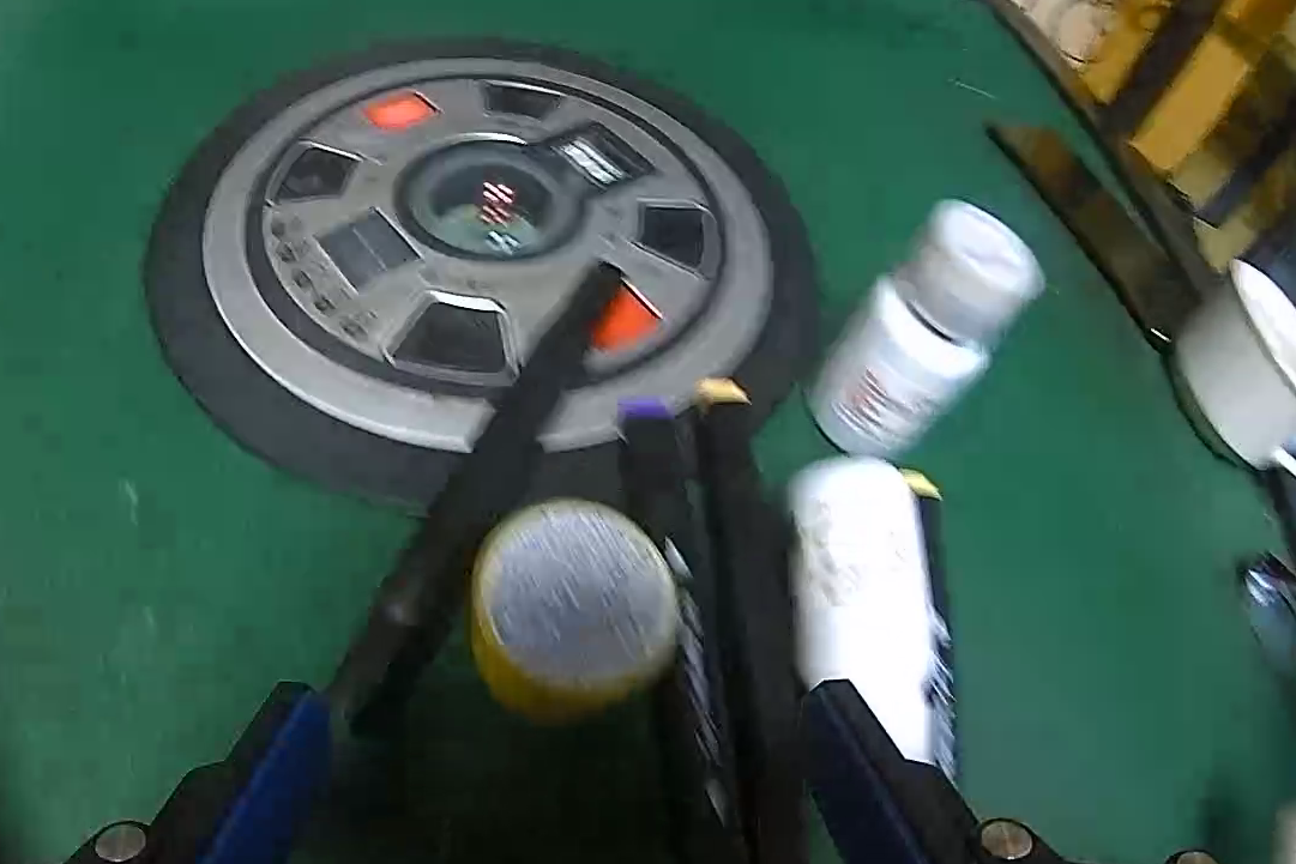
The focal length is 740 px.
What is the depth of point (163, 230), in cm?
20.5
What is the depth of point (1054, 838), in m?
0.16
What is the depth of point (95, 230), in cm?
20.2
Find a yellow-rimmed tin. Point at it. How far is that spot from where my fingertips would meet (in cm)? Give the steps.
Where the fingertips would meet: pixel (562, 688), depth ≈ 13.1 cm
Yellow-rimmed tin: pixel (576, 605), depth ≈ 14.0 cm
Ahead = object depth - fingertip depth = 14.0 - 13.1 = 0.9 cm
Right of the fingertips ≈ 0.3 cm
Down from the fingertips ≈ -1.4 cm
Straight-line distance = √(ahead² + right² + down²) = √(0.9² + 0.3² + (-1.4)²) = 1.7 cm
